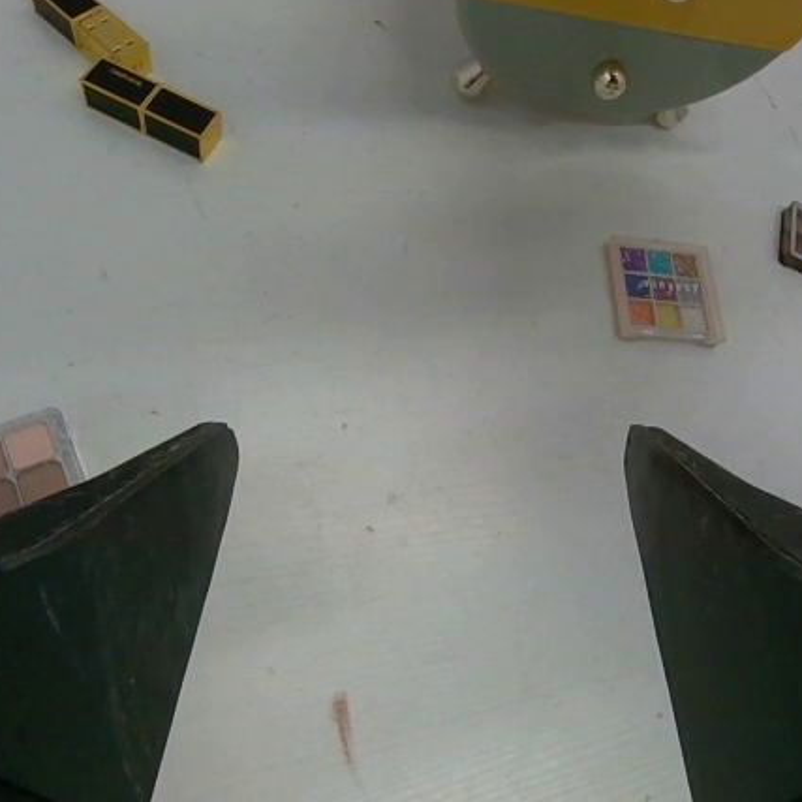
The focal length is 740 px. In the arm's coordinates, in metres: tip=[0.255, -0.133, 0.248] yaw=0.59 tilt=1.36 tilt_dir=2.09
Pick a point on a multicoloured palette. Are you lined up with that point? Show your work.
Multicoloured palette: pixel (663, 290)
Spot straight below the gripper: (301, 605)
Offset right in the image ≈ 0.210 m
Offset up in the image ≈ 0.202 m
Image right, in the arm's axes = (cos(yaw), sin(yaw)) = (cos(0.59), sin(0.59)) = (0.831, 0.556)
Image up, in the arm's axes = (-sin(yaw), cos(yaw)) = (-0.556, 0.831)
Move = offset right * image right + offset up * image up = 0.210 * (0.831, 0.556) + 0.202 * (-0.556, 0.831) = (0.062, 0.285) m
Target = tip + move = (0.255, -0.133) + (0.062, 0.285) = (0.317, 0.152) m
Distance to move = sqrt(0.062^2 + 0.285^2) = 0.292 m
Lined up (within 0.02 m)? 0.292 >= 0.02, so no
